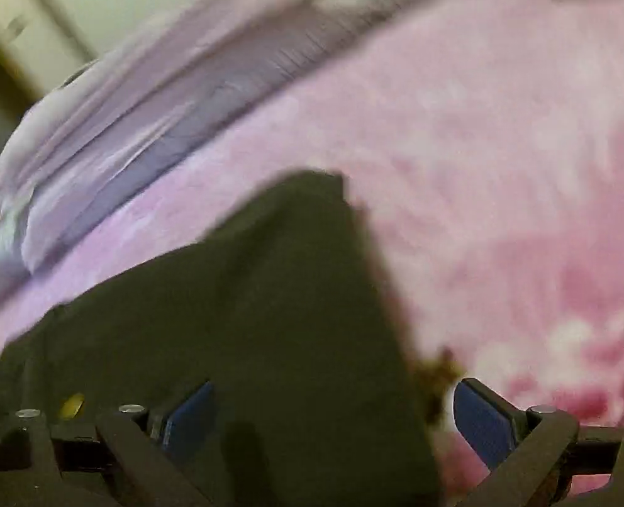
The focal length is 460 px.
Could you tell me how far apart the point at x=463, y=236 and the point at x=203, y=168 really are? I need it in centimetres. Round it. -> 50 cm
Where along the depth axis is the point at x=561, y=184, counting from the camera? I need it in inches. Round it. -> 10 in
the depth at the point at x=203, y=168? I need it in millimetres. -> 682 mm
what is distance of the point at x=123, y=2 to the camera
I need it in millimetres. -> 1686 mm
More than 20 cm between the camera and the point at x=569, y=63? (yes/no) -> Yes
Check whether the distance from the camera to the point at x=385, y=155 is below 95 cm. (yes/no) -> Yes
